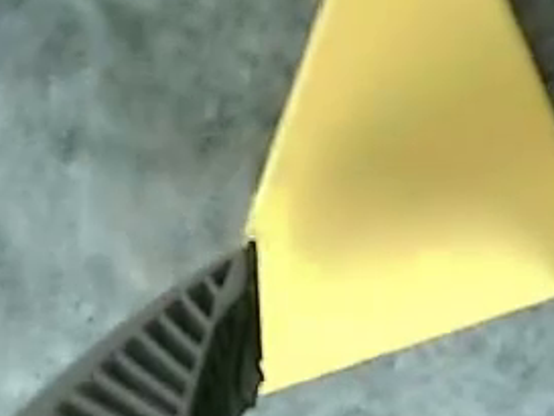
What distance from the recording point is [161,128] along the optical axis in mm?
148

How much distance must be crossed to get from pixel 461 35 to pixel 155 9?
0.151 feet

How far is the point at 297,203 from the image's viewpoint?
0.142m

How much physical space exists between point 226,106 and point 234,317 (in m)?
0.042

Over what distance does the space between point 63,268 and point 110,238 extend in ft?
0.034

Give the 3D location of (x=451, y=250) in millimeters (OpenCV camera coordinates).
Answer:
(27, 7, 140)

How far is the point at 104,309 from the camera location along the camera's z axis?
0.164m

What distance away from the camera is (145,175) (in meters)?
0.152

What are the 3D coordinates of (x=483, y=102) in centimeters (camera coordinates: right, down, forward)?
(3.0, -1.5, 13.1)

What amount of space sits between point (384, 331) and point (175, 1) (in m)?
0.061

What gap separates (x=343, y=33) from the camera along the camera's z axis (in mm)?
132

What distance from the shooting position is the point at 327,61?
5.27 inches

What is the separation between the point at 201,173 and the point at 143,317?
0.044 m

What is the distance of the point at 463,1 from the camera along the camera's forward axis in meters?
0.127

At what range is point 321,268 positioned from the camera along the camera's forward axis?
0.474ft

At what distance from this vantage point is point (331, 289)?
0.145 metres

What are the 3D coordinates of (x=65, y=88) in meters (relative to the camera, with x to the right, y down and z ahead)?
(-0.033, -0.019, 0.146)

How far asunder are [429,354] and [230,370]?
2.24 inches
